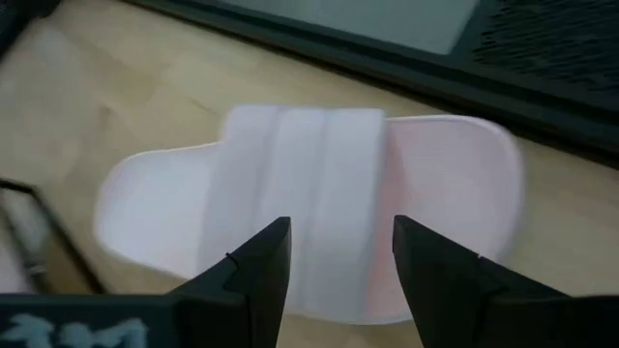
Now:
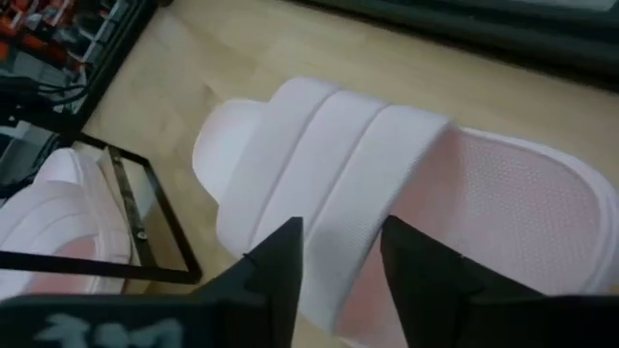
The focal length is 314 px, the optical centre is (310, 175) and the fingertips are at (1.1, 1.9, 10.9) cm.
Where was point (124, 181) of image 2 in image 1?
[7, 216]
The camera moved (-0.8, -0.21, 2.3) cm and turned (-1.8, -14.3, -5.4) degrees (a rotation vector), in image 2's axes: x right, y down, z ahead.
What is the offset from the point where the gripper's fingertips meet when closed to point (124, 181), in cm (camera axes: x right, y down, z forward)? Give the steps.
Same point in image 1: (7, 216)
Lens distortion: small
Corrected for the turn = (7, 216) rotated by (1.8, 14.3, 5.4) degrees = (130, 179)
Shift in x = 130 - 124 = 6 px, too small to triangulate
Depth by eye ≈ 29.2 cm
Right of the camera ≈ -17.5 cm
Down from the camera ≈ 0.5 cm
From the fingertips = (right, down, depth) - fingertips = (-17.5, 0.5, 29.2) - (1.1, 1.9, 10.9) = (-18.6, -1.4, 18.3) cm
Would the fingertips close on that exact spot? no
